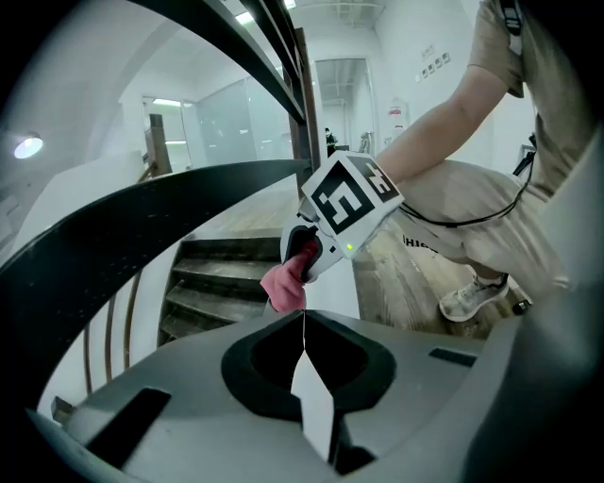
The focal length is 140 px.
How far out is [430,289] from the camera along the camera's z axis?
0.447 metres

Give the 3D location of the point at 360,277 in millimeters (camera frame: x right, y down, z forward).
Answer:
(233, 154, 572)

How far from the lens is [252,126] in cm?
231.1

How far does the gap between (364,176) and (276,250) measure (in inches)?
38.27

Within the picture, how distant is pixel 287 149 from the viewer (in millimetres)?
2495

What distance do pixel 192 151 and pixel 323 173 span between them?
12.315 ft

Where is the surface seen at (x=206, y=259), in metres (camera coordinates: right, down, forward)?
(-0.902, 0.170, 1.156)

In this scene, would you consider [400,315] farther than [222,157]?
No

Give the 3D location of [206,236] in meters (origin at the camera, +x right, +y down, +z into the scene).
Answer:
(-0.930, -0.048, 1.196)

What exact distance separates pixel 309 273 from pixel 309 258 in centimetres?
2.5

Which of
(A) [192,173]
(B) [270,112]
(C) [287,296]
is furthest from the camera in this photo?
(B) [270,112]

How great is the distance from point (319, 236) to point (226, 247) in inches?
45.54

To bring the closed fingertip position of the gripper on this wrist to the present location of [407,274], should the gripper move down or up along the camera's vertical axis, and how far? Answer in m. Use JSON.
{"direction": "down", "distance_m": 0.090}

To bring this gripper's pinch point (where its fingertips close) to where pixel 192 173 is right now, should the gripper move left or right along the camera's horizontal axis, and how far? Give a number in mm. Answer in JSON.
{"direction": "left", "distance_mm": 102}

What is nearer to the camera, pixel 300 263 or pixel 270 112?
pixel 300 263

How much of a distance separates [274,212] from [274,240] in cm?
63.6

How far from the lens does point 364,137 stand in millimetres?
3073

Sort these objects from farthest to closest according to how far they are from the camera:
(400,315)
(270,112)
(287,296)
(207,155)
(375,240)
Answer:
(207,155)
(270,112)
(375,240)
(400,315)
(287,296)

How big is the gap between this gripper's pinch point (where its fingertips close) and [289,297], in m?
0.119

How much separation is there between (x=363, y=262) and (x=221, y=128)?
12.104 feet

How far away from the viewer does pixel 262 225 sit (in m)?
1.245

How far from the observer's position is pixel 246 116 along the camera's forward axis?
220.2 centimetres

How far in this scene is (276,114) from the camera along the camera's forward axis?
215.9 centimetres

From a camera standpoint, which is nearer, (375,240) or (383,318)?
(383,318)

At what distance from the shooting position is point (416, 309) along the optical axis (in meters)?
0.394

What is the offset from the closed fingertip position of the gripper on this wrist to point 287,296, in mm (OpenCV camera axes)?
(-36, 35, 108)

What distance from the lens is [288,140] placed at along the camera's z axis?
2400mm
